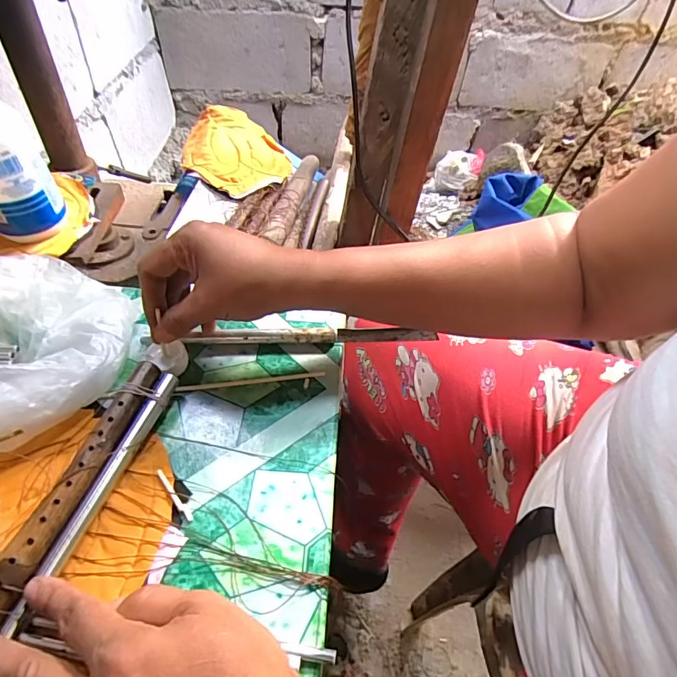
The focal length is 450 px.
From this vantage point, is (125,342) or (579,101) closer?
(125,342)

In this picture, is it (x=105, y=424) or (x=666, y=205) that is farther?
(x=105, y=424)

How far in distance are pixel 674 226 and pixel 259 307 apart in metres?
0.239

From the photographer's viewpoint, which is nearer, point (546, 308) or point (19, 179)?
point (546, 308)

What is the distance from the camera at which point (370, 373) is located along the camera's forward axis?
0.483 m

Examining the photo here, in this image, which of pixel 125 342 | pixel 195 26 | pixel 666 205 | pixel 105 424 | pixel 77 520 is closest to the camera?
pixel 666 205

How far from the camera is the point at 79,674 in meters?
0.198

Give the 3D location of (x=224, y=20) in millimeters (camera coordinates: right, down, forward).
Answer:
(-279, -775, 1090)

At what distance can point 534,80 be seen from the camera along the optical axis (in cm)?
126.9

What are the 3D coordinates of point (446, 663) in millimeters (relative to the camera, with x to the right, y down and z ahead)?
(175, 525, 723)

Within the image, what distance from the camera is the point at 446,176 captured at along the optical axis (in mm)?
1336

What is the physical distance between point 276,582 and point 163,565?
0.066 meters

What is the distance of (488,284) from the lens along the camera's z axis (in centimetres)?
31.2

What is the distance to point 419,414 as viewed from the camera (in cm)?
45.4

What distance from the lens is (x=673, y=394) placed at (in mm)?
205

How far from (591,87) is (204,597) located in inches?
61.35

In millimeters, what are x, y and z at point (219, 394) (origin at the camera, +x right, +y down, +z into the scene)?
(-91, 43, 341)

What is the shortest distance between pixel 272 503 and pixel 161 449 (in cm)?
8.7

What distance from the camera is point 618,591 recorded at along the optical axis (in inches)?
9.12

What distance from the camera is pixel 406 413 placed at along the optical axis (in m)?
0.462

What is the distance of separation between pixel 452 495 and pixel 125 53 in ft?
3.634

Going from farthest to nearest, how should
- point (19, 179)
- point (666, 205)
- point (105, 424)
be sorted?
point (19, 179) → point (105, 424) → point (666, 205)

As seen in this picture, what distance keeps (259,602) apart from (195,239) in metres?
0.220
